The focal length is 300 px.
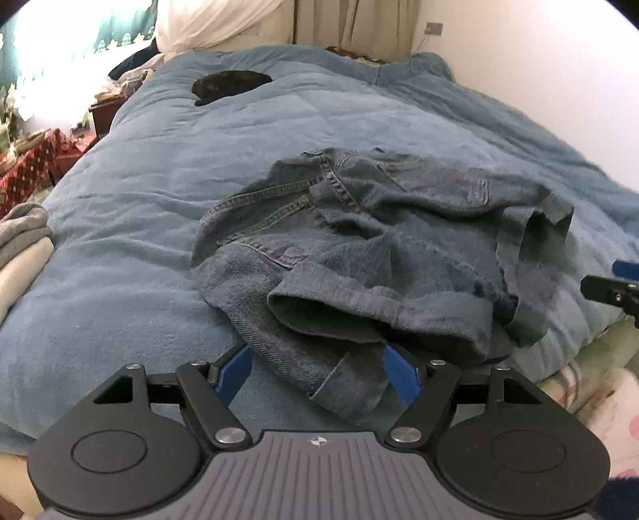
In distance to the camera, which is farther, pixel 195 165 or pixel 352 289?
pixel 195 165

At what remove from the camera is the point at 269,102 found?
722 mm

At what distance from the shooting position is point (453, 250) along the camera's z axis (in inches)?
11.23

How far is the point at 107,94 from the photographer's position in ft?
3.877

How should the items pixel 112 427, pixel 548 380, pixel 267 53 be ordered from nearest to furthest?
1. pixel 112 427
2. pixel 548 380
3. pixel 267 53

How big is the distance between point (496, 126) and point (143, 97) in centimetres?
138.9

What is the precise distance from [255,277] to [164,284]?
0.097 meters

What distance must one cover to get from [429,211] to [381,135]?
28.4 cm

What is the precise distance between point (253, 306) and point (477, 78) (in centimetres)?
160.3

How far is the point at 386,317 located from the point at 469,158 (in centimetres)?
44.2

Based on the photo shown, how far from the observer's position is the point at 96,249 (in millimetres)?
255

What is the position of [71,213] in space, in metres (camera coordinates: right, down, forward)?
(-0.358, -0.096, 0.303)

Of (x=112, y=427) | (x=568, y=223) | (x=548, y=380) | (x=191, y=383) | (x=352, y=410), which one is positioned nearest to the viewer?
(x=112, y=427)

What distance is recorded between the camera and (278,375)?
0.608 ft

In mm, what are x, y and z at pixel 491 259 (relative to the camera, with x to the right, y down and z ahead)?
(180, -22, 282)

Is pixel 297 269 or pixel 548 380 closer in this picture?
pixel 297 269

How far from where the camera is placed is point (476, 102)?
0.933 meters

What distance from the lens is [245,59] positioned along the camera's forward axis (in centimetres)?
116.3

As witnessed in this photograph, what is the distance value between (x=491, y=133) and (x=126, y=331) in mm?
1163

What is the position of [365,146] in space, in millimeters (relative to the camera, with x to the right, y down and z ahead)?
(77, -237, 488)

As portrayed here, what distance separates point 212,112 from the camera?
720 millimetres

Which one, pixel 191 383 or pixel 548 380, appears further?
pixel 548 380

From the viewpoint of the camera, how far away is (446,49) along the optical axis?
1209 mm
